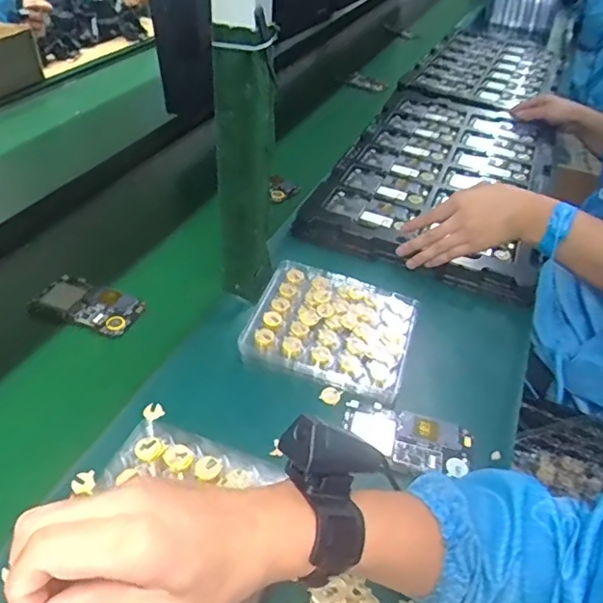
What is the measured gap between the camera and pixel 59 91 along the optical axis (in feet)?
3.63

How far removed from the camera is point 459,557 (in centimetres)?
36.4

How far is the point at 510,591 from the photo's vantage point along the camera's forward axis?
1.200 feet

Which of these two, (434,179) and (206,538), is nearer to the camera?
(206,538)

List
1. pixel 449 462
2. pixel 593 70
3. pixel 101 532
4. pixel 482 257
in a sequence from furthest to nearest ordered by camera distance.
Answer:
pixel 593 70
pixel 482 257
pixel 449 462
pixel 101 532

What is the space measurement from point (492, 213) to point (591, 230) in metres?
0.11

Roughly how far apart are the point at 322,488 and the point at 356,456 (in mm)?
31

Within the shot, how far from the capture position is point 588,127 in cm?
106.8

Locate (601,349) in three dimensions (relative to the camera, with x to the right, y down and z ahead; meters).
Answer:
(0.457, 0.073, 0.824)

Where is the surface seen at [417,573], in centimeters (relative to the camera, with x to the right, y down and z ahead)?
(7.9, 18.4, 36.6)

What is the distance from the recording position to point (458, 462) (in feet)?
1.66

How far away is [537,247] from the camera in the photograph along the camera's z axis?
682 millimetres

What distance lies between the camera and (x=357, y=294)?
629 mm

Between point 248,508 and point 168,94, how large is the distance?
0.76 meters

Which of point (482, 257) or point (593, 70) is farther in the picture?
point (593, 70)

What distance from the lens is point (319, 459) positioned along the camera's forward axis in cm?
34.5

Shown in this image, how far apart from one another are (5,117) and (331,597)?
1026 mm

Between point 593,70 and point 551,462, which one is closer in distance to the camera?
point 551,462

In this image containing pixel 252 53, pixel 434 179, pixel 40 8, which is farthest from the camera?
pixel 40 8

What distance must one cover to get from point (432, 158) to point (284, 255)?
1.085ft

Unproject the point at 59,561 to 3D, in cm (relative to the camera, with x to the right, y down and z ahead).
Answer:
(-11.5, 12.3, 25.6)

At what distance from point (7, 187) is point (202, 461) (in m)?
0.82

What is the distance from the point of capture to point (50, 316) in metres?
0.63
